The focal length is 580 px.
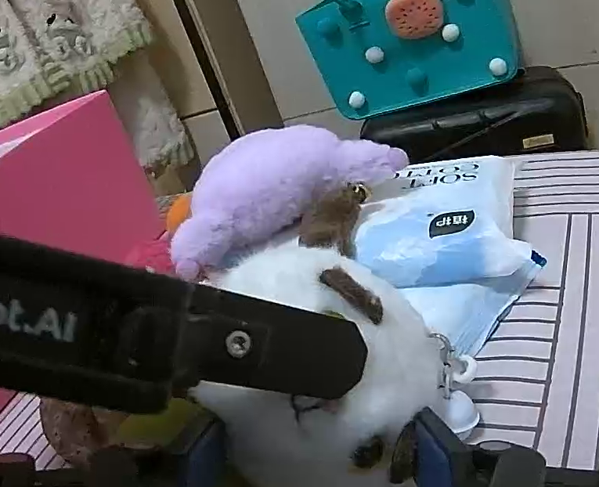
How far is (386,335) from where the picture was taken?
14.3 cm

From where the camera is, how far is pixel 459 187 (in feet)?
0.845

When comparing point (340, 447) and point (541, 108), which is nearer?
point (340, 447)

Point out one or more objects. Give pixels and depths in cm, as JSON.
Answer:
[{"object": "pink box", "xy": [40, 218], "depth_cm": 32.5}]

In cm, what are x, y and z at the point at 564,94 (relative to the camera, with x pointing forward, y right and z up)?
(78.9, 39.3, 22.9)

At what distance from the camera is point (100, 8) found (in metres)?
1.121

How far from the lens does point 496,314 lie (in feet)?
0.730

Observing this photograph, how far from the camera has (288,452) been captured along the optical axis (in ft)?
0.426

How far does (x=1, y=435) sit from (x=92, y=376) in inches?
9.61

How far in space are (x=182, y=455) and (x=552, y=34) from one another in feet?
3.362

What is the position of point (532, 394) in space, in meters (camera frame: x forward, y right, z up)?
(0.183, 0.079, -0.050)

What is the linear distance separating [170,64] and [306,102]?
40.2cm

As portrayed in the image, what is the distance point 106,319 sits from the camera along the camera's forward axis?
7.7 centimetres

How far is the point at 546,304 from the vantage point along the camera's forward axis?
22.1 cm

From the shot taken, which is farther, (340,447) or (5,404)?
(5,404)

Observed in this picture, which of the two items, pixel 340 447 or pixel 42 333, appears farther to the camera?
pixel 340 447

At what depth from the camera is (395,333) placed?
14.4 cm

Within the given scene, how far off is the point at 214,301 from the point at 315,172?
169 mm
